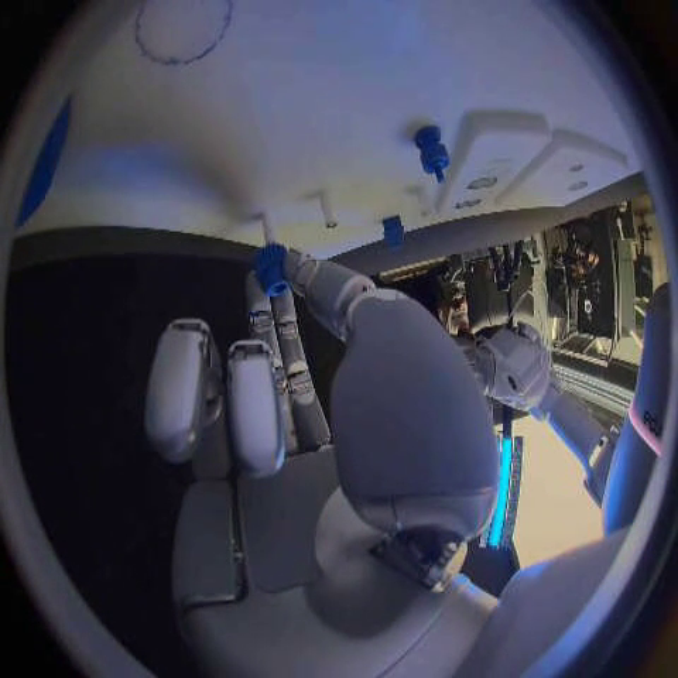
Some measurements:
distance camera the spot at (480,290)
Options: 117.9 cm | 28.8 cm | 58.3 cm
117.9 cm
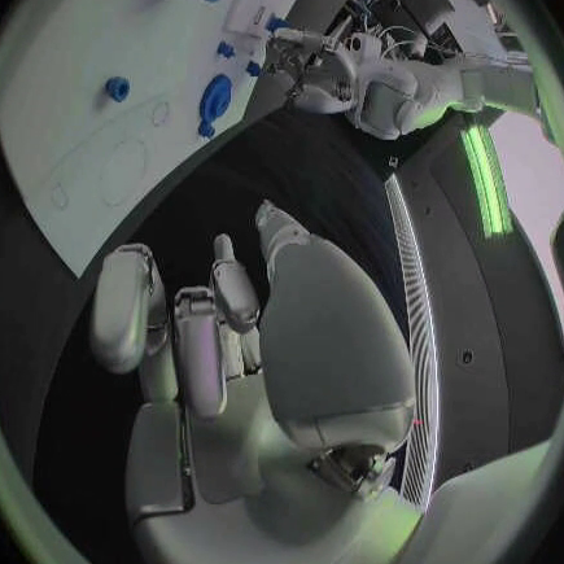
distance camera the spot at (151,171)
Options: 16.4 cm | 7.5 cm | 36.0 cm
16.4 cm
